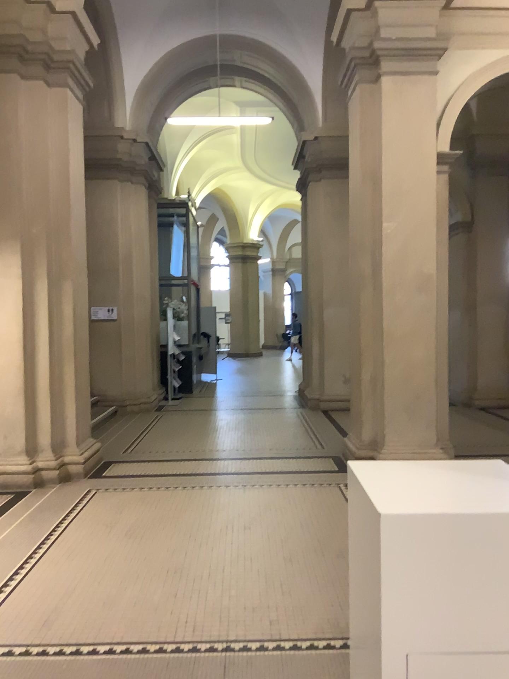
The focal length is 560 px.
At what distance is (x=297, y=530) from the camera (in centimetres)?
412

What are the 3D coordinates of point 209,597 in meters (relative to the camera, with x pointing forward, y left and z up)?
(3.21, 0.25, -1.51)

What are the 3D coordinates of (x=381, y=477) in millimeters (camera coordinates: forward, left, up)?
(1973, -450, -509)

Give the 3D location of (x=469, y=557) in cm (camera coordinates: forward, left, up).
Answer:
(163, -63, -65)

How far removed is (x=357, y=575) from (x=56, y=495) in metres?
3.70

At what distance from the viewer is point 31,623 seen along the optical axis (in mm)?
2928

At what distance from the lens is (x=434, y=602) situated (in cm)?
163

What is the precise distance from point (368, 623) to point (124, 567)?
6.90 feet

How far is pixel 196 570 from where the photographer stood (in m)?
3.54

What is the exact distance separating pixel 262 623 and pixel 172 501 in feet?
6.79

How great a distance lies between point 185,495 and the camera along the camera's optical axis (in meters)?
4.98

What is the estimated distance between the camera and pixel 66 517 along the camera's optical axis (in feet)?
14.7

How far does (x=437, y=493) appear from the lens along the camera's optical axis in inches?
72.0

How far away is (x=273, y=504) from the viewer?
4.70 meters

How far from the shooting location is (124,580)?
3.41m
